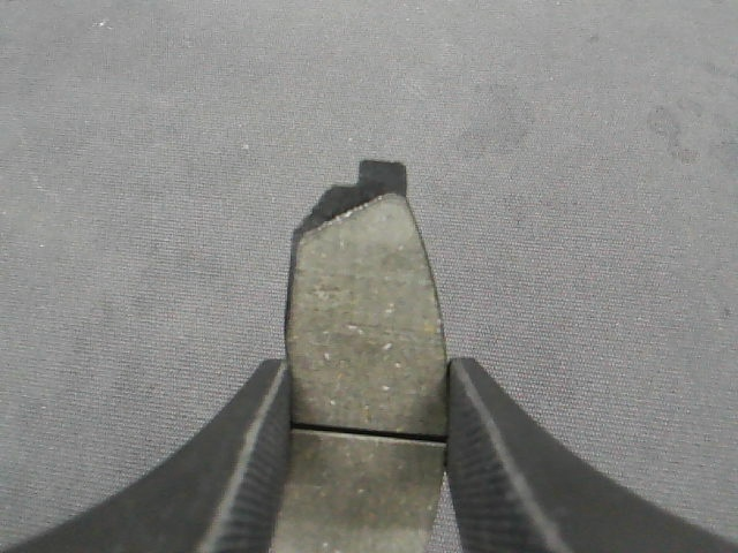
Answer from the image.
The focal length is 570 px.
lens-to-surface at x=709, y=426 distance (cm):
28.0
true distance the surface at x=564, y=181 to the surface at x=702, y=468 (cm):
17.5
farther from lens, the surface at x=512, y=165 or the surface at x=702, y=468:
surface at x=512, y=165
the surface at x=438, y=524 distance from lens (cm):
22.0
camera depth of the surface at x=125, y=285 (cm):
33.6
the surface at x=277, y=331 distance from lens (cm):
32.0
